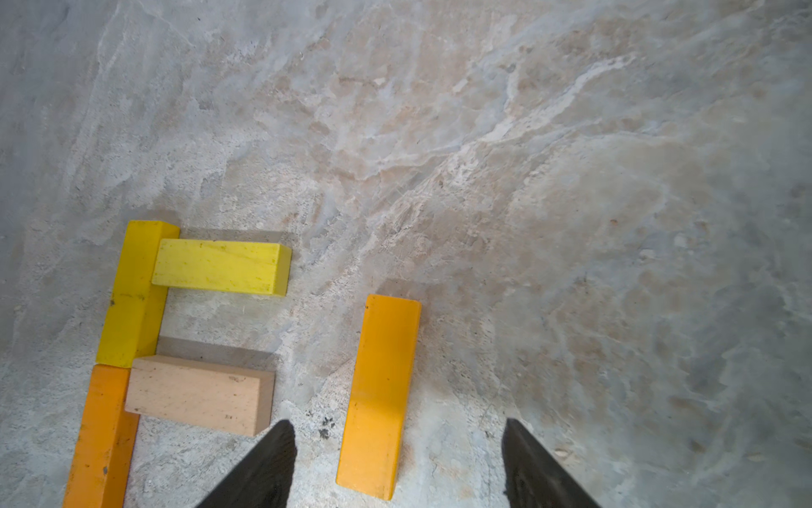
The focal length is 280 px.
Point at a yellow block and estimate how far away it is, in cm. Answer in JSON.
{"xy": [376, 413], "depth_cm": 14.6}
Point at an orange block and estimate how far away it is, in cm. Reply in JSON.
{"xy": [100, 468], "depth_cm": 17.6}
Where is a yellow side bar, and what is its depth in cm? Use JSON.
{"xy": [133, 318], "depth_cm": 18.7}
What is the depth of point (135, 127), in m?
0.239
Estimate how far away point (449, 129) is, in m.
0.179
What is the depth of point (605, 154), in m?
0.158
